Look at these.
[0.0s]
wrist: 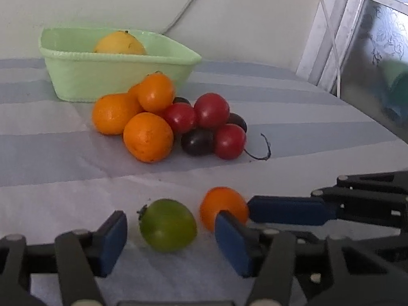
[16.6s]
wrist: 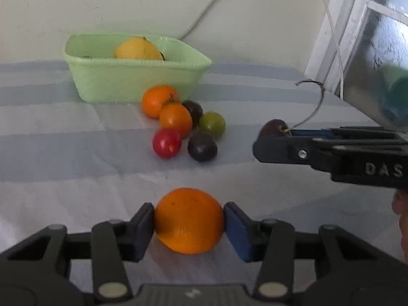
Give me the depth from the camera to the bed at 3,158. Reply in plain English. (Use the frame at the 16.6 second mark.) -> The bed at 3,158 appears at a camera distance of 174 millimetres.
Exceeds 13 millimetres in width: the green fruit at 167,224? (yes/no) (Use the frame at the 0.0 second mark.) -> Yes
